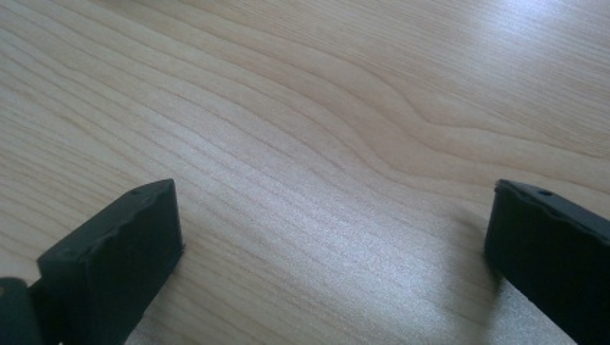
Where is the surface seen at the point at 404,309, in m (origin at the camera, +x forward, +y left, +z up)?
(0.088, -0.028, -0.039)

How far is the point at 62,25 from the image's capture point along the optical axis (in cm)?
14.2

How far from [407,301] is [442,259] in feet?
0.055

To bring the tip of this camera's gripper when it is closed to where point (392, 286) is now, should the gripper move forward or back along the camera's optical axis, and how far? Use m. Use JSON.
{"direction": "back", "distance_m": 0.021}

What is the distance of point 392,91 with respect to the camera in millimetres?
124

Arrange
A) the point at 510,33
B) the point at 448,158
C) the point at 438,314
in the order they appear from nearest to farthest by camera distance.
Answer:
the point at 438,314 → the point at 448,158 → the point at 510,33

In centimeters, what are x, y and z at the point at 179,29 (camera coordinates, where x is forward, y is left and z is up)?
(14.0, 5.6, 6.4)

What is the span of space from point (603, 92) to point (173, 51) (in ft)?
0.576

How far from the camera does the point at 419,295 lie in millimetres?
90

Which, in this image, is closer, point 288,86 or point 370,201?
point 370,201

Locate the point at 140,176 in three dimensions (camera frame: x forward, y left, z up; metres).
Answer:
(0.107, 0.057, -0.001)

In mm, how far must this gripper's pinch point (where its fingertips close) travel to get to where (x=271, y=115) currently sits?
36

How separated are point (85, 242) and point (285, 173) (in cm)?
6.2

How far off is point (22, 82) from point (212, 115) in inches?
3.21

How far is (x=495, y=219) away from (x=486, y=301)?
2.7 centimetres

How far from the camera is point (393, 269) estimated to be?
3.67 inches

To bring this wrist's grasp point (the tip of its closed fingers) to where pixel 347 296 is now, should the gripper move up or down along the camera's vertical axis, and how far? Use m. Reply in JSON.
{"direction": "down", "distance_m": 0.029}

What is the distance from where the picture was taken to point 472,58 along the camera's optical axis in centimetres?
13.1

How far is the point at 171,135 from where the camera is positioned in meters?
0.114

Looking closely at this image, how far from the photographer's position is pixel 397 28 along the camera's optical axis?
140 millimetres

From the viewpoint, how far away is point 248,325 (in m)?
0.087

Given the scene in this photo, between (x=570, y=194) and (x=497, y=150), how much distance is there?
0.086 feet

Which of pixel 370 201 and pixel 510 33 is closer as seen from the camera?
pixel 370 201

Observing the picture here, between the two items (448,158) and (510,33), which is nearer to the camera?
(448,158)

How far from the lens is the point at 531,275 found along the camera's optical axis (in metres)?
0.071

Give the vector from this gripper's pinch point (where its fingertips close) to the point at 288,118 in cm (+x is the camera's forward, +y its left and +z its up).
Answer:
(0.5, 1.5, 2.7)

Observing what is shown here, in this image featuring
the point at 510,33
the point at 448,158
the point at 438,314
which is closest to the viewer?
the point at 438,314
